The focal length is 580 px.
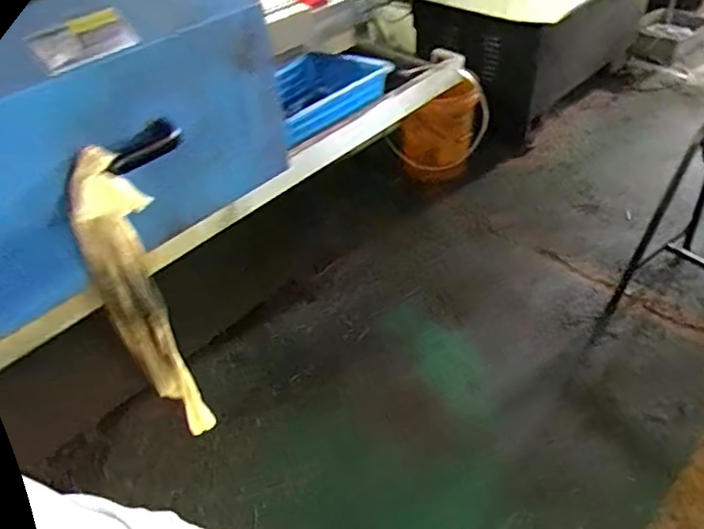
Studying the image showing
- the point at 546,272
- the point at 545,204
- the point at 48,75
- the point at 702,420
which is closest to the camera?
the point at 48,75

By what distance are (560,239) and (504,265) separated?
267 millimetres

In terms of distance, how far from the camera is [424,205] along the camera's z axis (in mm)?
2313

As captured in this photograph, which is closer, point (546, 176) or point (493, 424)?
point (493, 424)

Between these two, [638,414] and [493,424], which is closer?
[638,414]

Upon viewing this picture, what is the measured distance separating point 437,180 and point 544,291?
0.633 meters

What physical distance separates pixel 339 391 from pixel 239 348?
0.348 metres

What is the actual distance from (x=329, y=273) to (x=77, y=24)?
4.735 ft

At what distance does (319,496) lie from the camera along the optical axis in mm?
1761

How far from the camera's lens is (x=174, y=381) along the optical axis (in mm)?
1143

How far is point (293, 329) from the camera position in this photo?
1.926 m

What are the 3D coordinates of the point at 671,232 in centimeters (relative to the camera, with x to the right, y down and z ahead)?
(102.6, -10.3, 186.3)

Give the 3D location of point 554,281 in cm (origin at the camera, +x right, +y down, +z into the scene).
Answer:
(72.4, 6.1, 207.5)

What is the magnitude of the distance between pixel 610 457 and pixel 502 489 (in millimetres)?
316

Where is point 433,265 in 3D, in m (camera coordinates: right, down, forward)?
(0.301, 0.004, 2.152)

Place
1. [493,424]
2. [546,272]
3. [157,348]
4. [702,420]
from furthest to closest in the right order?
1. [546,272]
2. [493,424]
3. [702,420]
4. [157,348]

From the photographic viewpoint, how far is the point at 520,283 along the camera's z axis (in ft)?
6.795

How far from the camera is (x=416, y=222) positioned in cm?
227.2

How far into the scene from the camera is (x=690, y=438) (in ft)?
5.133

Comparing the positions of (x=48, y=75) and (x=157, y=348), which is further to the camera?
(x=157, y=348)

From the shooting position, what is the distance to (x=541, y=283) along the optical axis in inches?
81.59

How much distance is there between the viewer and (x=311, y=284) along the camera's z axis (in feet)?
6.784

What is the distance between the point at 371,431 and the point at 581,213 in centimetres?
123.5
